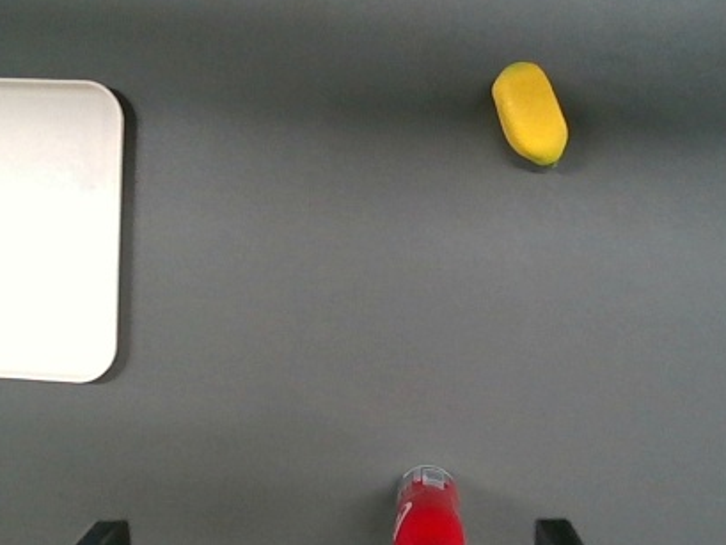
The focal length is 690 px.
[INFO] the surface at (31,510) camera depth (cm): 62.4
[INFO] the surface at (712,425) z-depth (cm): 58.4
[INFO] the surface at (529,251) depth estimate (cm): 59.4
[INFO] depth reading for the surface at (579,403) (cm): 59.2
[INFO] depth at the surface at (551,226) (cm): 59.3
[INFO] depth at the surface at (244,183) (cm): 61.0
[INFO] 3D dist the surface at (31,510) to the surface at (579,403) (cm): 50.8
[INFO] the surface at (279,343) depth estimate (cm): 60.8
